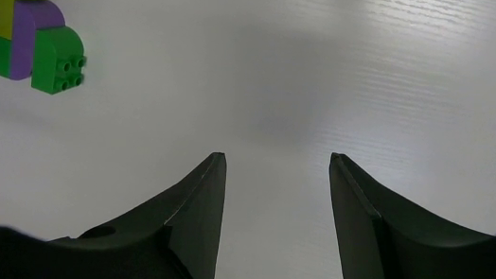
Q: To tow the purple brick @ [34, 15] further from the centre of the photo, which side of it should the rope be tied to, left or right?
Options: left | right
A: left
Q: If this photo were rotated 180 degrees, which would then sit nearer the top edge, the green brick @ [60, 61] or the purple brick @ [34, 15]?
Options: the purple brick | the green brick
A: the green brick
